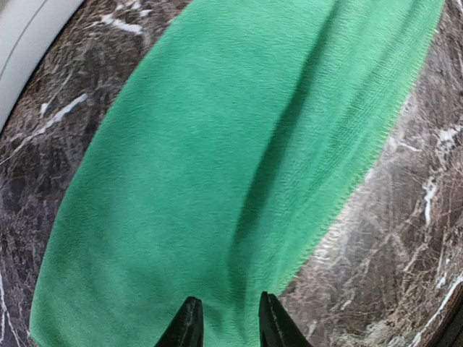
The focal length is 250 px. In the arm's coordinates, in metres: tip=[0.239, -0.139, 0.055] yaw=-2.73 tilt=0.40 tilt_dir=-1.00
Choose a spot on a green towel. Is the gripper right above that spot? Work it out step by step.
Green towel: at (227, 155)
Going straight down, the gripper lands at: (235, 272)
Gap right in the picture ≈ -0.003 m
Gap up in the picture ≈ 0.063 m
Picture right, in the arm's axes = (cos(yaw), sin(yaw)) = (cos(-2.73), sin(-2.73)) = (-0.916, -0.400)
Picture up, in the arm's axes = (-sin(yaw), cos(yaw)) = (0.400, -0.916)
Move = gap right × picture right + gap up × picture up = -0.003 × (-0.916, -0.400) + 0.063 × (0.400, -0.916) = (0.028, -0.057) m
Goal = tip + move = (0.239, -0.139) + (0.028, -0.057) = (0.267, -0.196) m
Distance to move = √(0.028² + (-0.057)²) = 0.064 m
Lined up (within 0.02 m)? 0.064 ≥ 0.02, so no
